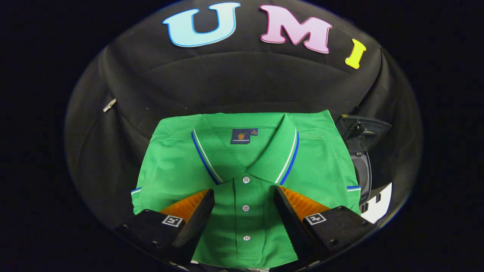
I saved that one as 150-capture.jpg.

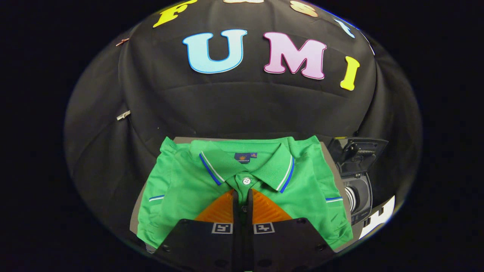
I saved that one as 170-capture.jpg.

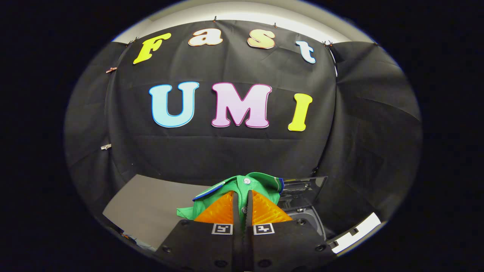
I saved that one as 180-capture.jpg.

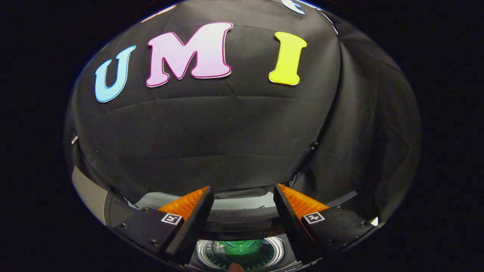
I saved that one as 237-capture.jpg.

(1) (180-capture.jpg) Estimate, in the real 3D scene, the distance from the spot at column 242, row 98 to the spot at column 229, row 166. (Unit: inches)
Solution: 20.7
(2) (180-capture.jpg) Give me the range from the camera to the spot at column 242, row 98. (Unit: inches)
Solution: 28.0
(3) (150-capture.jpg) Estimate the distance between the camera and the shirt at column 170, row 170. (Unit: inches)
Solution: 6.3
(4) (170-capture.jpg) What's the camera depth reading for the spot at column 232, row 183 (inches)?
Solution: 6.0
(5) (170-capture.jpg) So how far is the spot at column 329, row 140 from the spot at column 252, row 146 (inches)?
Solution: 34.2
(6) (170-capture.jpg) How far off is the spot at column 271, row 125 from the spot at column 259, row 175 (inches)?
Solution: 24.4
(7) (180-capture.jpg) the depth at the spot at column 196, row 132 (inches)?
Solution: 28.8
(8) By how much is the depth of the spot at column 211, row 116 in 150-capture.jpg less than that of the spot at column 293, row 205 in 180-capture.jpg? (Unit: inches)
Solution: 9.0
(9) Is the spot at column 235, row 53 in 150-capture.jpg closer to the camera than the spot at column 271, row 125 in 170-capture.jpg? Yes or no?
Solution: yes
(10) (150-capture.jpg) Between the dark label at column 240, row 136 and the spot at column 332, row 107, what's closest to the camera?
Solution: dark label at column 240, row 136
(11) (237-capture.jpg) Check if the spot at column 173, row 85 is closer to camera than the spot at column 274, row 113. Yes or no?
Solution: yes
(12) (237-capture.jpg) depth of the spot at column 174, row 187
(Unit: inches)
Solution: 28.2
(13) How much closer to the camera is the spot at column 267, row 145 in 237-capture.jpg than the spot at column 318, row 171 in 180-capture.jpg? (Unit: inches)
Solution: 12.7
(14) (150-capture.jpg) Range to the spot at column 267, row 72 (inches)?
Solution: 20.7
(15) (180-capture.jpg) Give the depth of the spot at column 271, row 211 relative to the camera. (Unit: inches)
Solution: 3.5
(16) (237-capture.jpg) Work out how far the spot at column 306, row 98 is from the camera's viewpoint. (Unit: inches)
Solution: 20.7
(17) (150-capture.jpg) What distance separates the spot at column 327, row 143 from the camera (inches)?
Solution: 6.9
